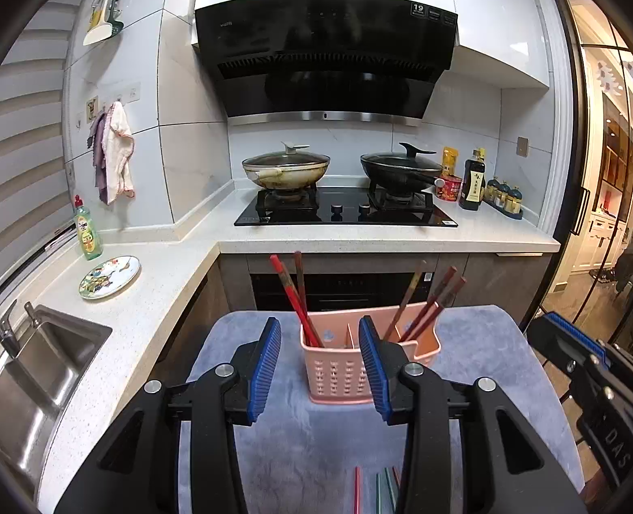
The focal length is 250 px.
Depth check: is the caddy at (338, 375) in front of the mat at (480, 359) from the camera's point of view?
yes
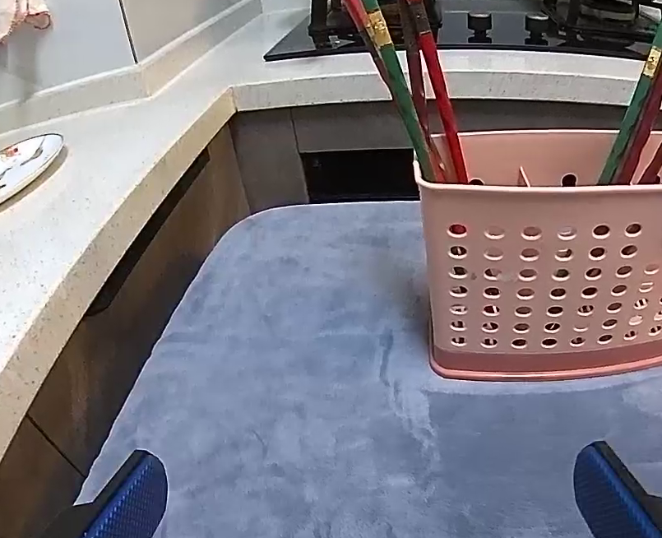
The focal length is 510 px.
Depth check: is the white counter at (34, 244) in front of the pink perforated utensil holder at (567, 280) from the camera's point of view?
no
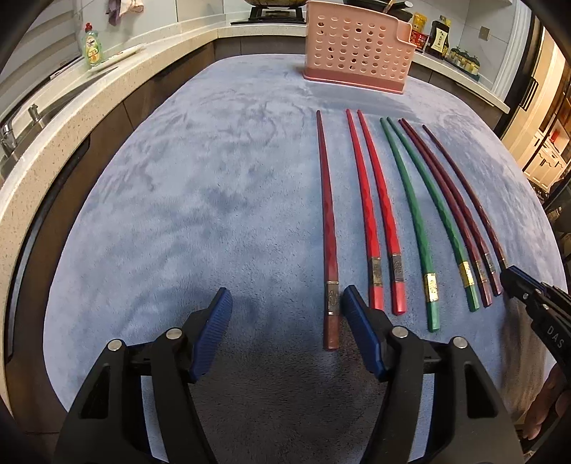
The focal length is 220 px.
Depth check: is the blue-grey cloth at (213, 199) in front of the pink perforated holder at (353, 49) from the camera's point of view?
yes
